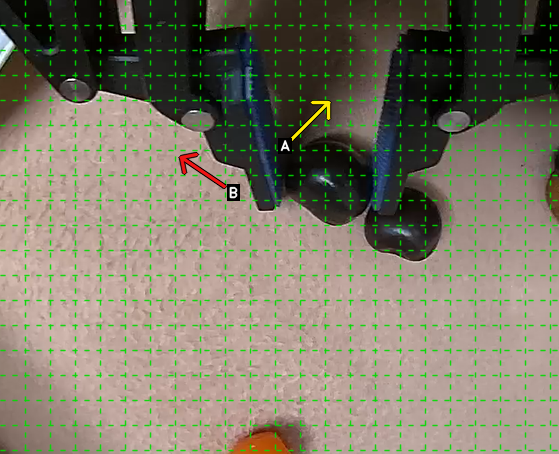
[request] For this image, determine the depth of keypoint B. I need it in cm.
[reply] Approximately 12.8 cm
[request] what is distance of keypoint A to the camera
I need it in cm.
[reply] Approximately 13.2 cm
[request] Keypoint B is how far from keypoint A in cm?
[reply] Approximately 5.0 cm
